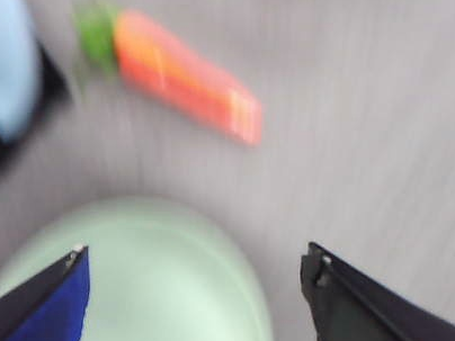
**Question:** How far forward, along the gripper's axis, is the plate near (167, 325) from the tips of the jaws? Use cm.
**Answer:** 17

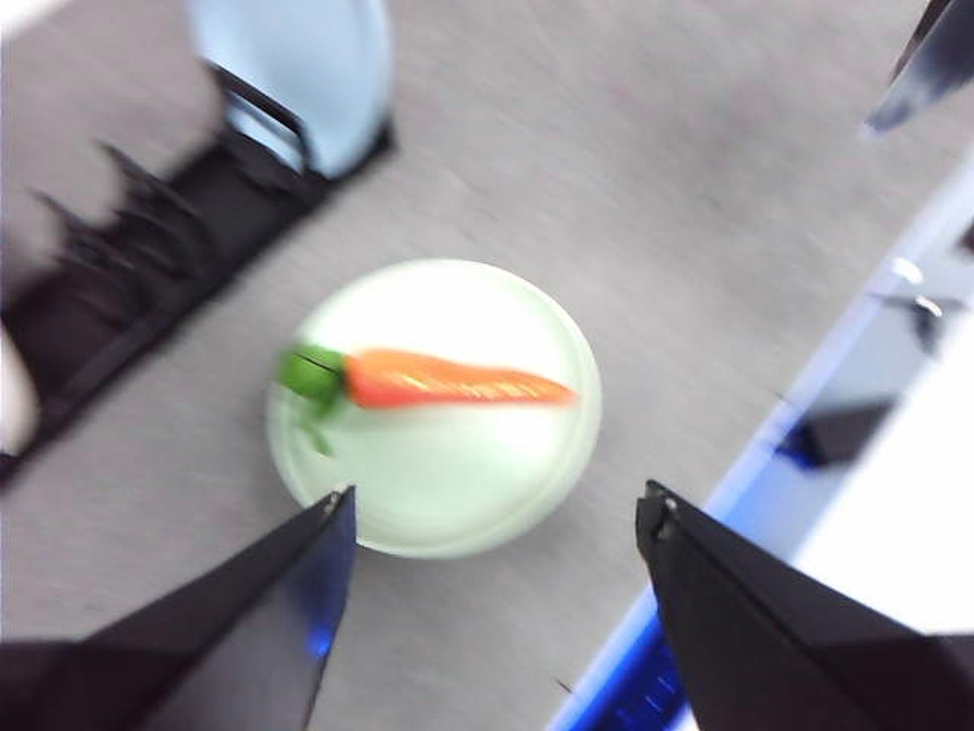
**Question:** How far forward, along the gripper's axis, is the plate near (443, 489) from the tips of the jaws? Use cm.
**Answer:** 26

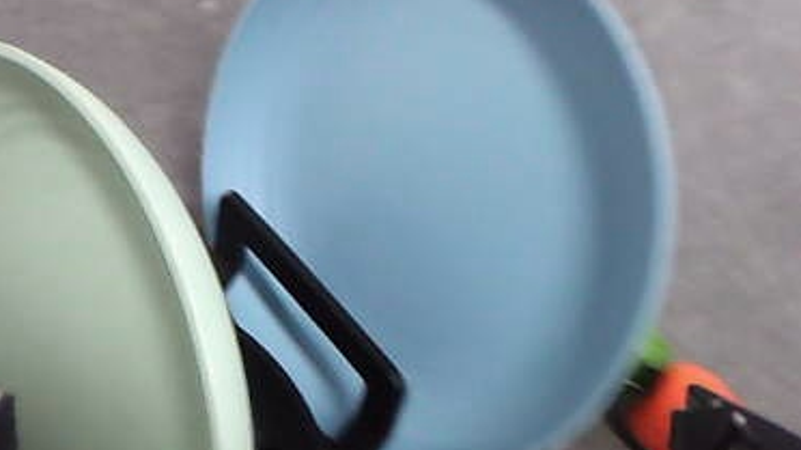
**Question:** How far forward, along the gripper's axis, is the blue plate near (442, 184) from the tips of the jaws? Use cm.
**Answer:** 23

